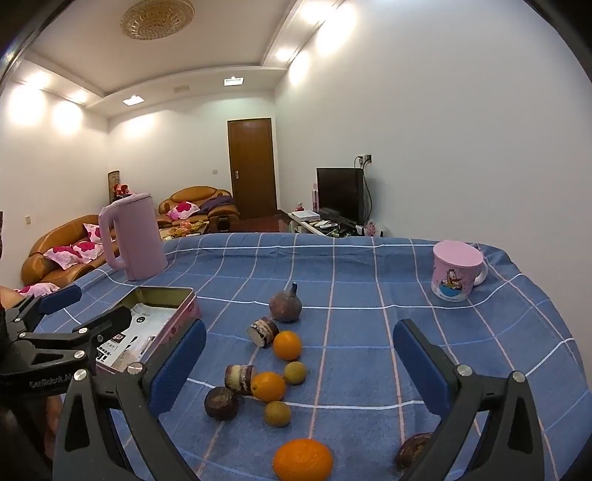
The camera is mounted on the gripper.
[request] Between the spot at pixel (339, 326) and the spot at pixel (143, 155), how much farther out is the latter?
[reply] 3.04 m
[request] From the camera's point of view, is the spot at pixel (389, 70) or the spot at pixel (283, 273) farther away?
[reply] the spot at pixel (389, 70)
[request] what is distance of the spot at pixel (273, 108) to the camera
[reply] 3.96 m
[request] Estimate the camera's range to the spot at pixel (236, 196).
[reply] 4.33 m
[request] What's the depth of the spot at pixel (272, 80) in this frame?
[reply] 3.31 m
